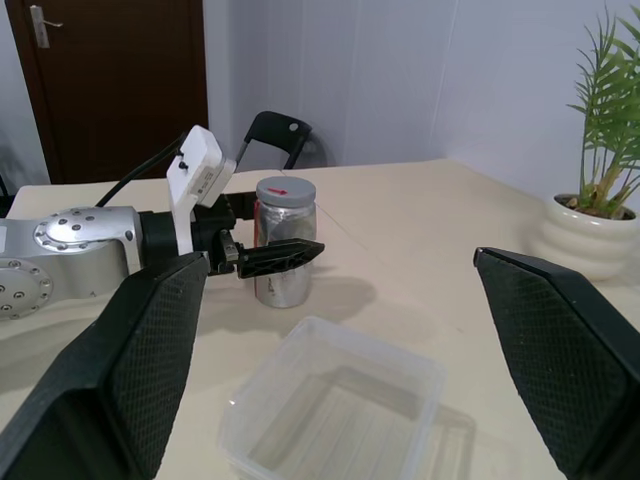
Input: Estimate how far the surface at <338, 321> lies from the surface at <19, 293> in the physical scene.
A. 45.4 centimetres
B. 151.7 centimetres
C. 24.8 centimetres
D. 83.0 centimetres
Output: C
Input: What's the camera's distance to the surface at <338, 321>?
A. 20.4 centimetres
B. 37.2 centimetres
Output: B
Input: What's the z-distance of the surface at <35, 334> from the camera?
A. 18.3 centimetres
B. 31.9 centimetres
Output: B
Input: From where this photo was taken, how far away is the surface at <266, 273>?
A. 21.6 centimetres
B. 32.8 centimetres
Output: B
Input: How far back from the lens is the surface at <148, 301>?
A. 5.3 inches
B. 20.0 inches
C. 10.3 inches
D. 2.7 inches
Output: D
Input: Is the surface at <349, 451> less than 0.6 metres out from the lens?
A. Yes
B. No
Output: A
